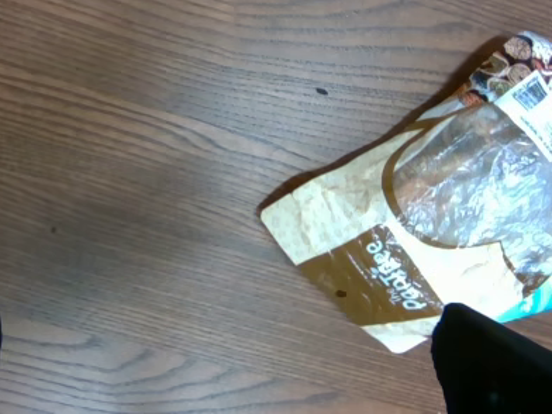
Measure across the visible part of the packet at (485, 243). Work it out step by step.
Actual size ≈ 14.8 cm
Endpoints: (406, 129), (532, 311)
Size in the image = √((532 − 406)² + (311 − 129)²) = 221 px
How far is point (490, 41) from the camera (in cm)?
32.5
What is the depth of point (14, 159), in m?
0.30
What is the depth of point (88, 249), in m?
0.31
